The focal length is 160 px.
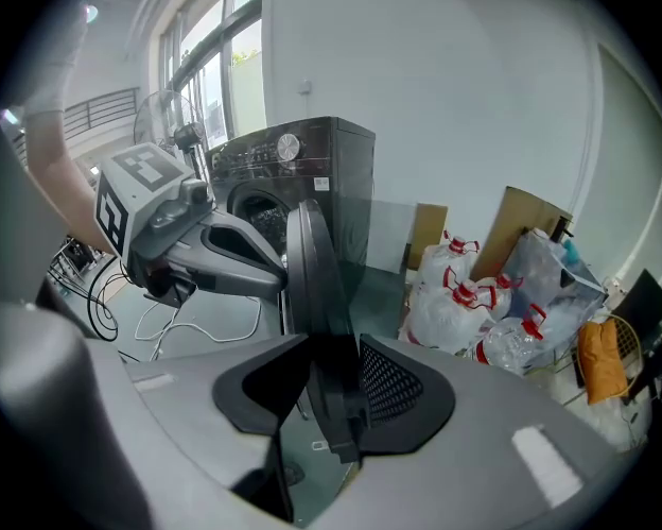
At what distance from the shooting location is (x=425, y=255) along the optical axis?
2.537 ft

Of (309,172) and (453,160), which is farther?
(453,160)

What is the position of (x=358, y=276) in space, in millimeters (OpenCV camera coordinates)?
(157, 68, 921)

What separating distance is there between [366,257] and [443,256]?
1.575 feet

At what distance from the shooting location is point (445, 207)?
0.817 metres

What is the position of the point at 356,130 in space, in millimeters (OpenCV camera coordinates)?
(79, -417, 400)

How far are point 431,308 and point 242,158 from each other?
795 millimetres

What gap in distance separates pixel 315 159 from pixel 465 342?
2.374 ft

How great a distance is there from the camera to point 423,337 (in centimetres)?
51.3

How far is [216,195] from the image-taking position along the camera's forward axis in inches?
22.55

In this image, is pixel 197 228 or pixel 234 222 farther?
pixel 234 222

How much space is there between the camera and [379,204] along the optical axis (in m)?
0.834

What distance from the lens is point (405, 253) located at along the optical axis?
1.096 m

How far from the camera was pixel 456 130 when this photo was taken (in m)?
0.554

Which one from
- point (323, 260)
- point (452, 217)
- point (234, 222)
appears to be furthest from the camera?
point (452, 217)

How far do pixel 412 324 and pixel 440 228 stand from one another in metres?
0.674

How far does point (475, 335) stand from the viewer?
16.24 inches

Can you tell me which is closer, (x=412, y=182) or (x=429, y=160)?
(x=429, y=160)

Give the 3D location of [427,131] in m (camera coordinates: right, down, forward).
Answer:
(0.528, -0.734, 0.634)

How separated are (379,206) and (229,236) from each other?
841 mm

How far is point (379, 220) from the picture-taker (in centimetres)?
89.3

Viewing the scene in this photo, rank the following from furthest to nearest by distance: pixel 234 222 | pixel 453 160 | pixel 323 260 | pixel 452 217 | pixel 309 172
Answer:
1. pixel 452 217
2. pixel 453 160
3. pixel 309 172
4. pixel 234 222
5. pixel 323 260

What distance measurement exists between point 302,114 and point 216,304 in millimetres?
1412
